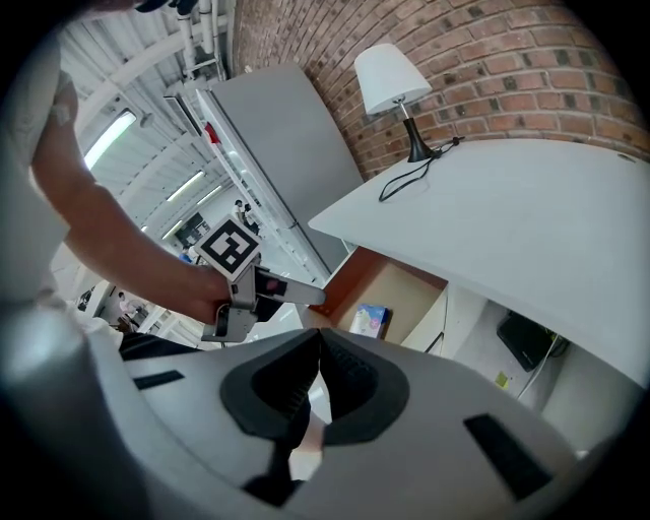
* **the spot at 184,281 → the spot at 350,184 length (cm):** 90.2
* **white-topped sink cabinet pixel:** not found
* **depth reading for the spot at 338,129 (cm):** 72.9
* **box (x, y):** 371,321
